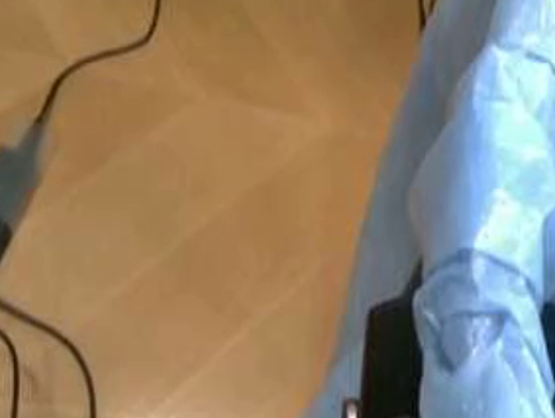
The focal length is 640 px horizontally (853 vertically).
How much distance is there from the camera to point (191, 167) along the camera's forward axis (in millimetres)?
994

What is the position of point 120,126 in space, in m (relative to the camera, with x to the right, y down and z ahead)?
(-0.223, -0.088, 1.013)

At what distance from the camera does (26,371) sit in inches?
34.35

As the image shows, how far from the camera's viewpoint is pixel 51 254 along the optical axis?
0.934 meters

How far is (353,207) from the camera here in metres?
0.986

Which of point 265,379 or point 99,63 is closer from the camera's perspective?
point 265,379

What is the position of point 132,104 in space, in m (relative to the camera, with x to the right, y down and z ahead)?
(-0.209, -0.113, 1.028)

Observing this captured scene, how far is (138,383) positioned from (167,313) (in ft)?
0.268

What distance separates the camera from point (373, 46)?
43.35 inches

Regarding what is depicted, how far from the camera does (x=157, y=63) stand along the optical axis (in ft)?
3.472

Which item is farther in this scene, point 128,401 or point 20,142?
point 20,142

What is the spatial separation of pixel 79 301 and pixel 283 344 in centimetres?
27.3

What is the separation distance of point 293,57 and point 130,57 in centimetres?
25.0

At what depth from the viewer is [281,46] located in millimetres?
1087

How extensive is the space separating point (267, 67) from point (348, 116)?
14.2 cm

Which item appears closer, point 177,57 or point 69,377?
point 69,377

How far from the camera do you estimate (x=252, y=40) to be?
1087 millimetres
